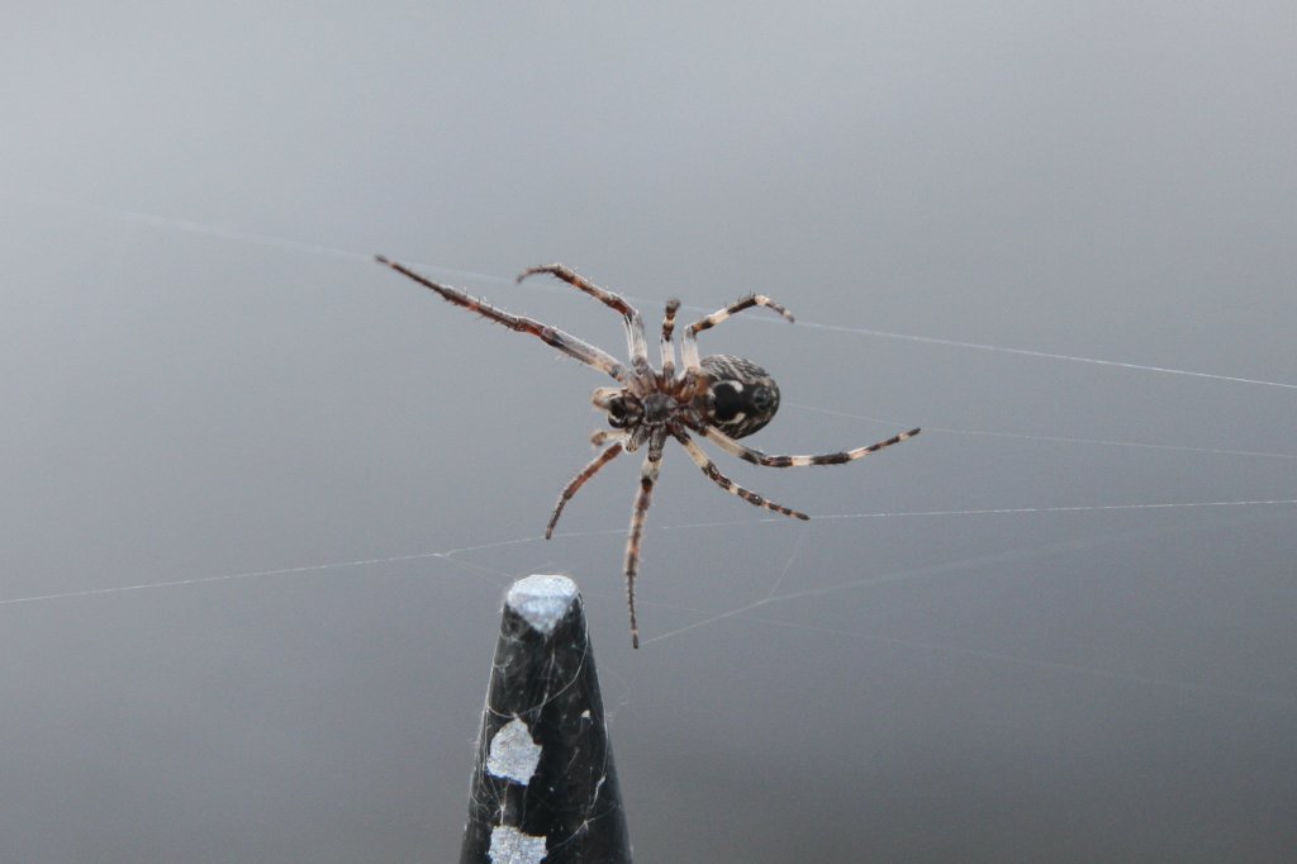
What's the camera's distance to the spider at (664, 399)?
5.8 centimetres
